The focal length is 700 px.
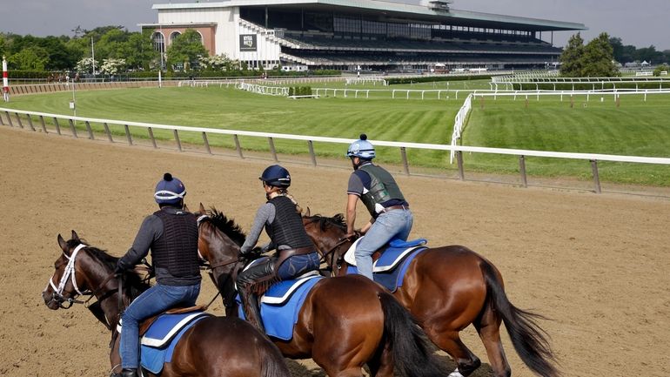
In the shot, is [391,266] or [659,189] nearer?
[391,266]

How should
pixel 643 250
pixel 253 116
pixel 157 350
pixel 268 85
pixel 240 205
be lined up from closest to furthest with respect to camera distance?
pixel 157 350
pixel 643 250
pixel 240 205
pixel 253 116
pixel 268 85

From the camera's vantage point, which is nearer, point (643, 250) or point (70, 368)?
point (70, 368)

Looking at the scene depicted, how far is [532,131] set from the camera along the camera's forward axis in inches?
1062

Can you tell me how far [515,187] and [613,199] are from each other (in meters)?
2.31

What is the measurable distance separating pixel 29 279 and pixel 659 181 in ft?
46.5

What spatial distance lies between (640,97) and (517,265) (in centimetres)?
3784

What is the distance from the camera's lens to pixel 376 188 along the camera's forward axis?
6.81 meters

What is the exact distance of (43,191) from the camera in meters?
16.0

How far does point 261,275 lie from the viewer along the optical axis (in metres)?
5.96

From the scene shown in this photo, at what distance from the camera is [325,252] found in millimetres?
7312

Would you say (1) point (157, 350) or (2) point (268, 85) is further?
(2) point (268, 85)

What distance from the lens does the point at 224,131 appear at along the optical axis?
75.6 feet

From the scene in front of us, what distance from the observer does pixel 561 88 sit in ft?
174

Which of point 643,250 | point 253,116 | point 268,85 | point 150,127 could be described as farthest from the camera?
point 268,85

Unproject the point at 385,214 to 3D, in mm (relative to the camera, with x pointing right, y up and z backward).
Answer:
(480, -251, -6742)

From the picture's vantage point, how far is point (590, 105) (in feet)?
122

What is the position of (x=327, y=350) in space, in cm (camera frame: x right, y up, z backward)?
(-6, -121, -523)

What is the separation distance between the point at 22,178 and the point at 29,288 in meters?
9.17

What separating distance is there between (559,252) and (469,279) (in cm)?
548

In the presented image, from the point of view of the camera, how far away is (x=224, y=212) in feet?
45.5

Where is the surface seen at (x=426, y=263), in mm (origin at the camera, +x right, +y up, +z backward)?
(830, -676, -6348)

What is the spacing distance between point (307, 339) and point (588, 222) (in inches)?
352
